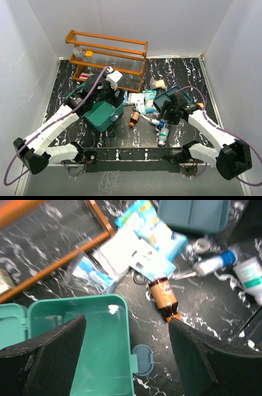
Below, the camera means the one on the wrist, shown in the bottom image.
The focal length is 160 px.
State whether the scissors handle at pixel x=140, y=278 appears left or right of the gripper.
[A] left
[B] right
[B]
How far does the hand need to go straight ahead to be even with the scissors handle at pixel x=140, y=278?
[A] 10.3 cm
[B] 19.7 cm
[B]
